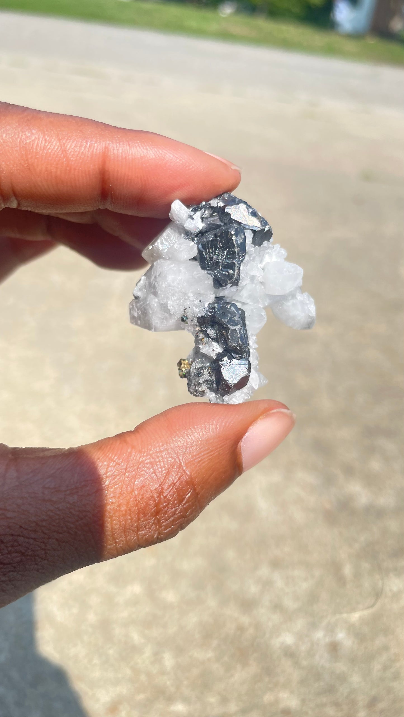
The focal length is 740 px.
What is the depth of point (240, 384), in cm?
13.2
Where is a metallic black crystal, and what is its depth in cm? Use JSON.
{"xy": [231, 354], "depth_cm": 13.3}
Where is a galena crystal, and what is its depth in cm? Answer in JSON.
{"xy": [218, 293], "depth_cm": 13.6}
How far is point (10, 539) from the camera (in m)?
0.112
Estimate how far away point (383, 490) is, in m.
0.184
